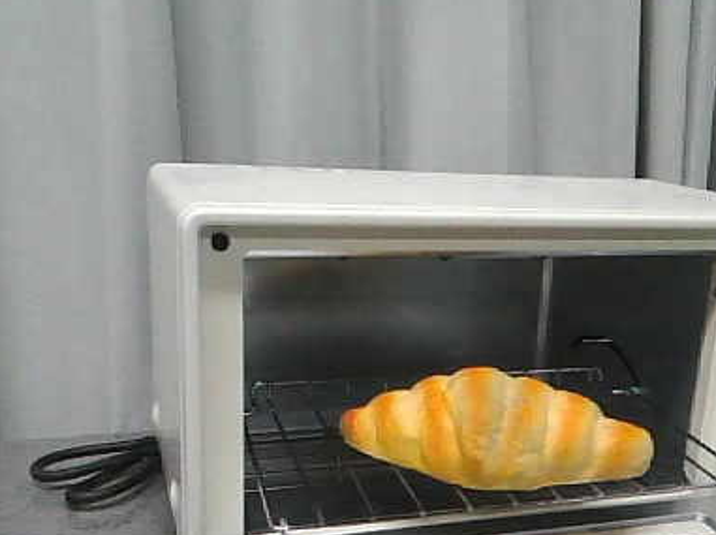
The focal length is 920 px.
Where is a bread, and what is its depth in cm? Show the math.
Pixel: (482, 428)
Opposite edges: (341, 428), (641, 428)
Size in pixels = 641 - 341 = 300 px
Actual size ≈ 15.5 cm
Distance from the camera = focal length * actual size / size in pixels = 920 * 15.5 / 300 = 47.5 cm
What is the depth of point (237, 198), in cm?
42.2
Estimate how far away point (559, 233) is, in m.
0.460
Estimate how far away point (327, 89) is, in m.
0.708
